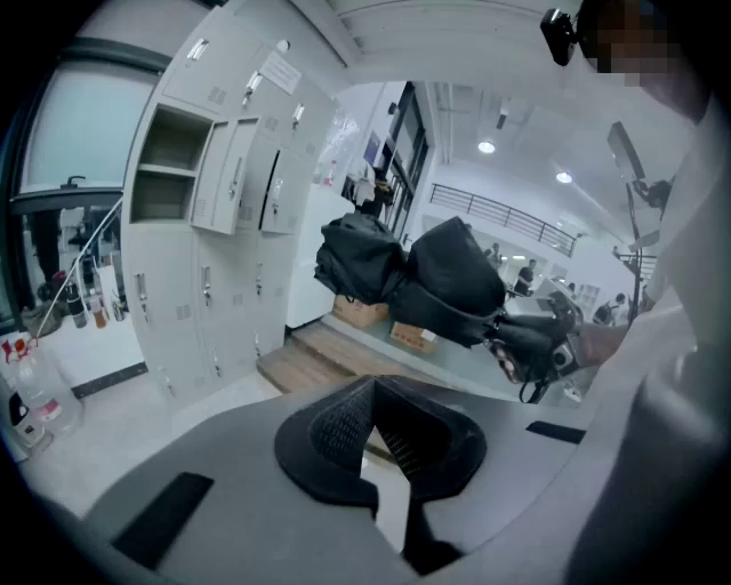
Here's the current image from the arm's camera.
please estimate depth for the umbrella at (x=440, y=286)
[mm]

146 mm

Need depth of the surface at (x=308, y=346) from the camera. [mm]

1294 mm

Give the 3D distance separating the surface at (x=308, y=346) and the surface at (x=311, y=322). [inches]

12.7 in

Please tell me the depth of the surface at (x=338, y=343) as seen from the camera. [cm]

142.9 cm

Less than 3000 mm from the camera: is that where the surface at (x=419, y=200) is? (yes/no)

No

